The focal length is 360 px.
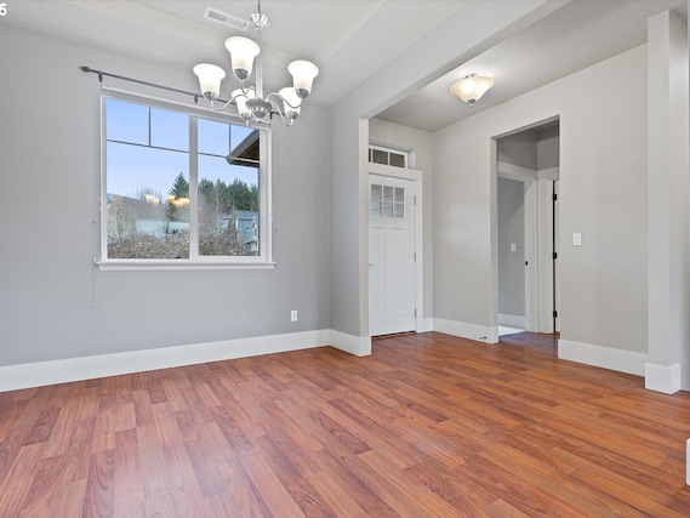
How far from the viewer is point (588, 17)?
2716mm

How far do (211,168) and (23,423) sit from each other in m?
2.43

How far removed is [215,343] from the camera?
3498mm

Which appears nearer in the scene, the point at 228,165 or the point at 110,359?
the point at 110,359

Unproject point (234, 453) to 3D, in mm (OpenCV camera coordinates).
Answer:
(-553, 969, 1813)

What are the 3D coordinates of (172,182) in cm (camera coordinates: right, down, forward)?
(-160, -71, 336)

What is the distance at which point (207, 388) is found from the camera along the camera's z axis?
275cm

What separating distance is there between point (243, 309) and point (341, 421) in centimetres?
185

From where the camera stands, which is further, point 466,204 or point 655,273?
point 466,204

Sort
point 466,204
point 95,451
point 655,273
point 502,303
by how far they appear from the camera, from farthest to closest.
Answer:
point 502,303 → point 466,204 → point 655,273 → point 95,451

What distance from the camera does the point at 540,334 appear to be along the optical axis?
4.93m

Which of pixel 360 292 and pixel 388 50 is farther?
pixel 360 292

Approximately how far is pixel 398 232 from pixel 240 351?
2.48 metres

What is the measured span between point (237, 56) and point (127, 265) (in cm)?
199

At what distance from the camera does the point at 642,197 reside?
10.3 ft

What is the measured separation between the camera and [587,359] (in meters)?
3.44

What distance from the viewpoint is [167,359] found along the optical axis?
3.26 metres

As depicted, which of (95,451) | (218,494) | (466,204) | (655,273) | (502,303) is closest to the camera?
(218,494)

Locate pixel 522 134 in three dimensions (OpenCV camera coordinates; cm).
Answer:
(239, -169, 496)

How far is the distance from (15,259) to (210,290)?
4.76 feet

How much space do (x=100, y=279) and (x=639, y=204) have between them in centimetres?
459

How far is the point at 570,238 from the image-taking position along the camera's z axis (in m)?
3.64

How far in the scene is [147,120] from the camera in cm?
328
